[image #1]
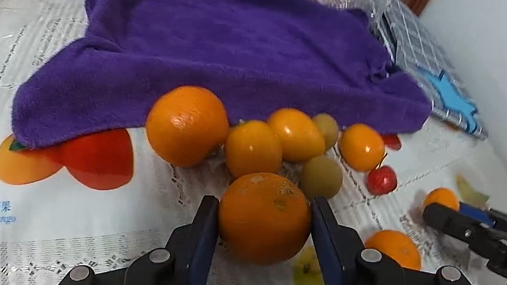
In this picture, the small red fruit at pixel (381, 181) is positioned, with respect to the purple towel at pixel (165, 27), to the right.
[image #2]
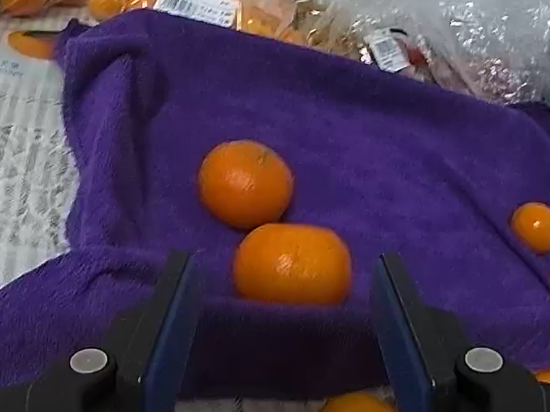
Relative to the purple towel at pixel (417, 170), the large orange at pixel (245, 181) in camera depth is closer.
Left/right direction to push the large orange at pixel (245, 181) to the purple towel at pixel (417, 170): right.
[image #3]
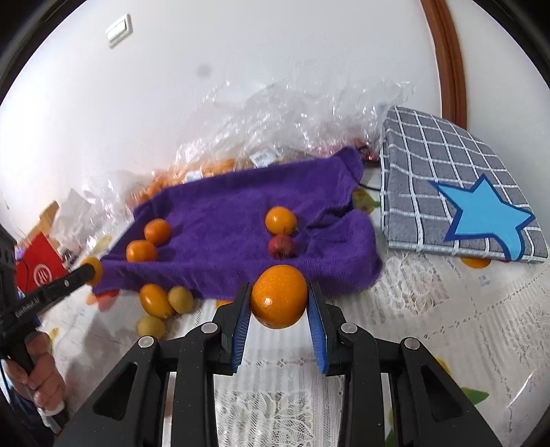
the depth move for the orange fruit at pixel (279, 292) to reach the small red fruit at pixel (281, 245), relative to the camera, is farther
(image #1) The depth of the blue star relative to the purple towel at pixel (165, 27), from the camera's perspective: farther.
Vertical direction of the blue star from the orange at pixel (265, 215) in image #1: up
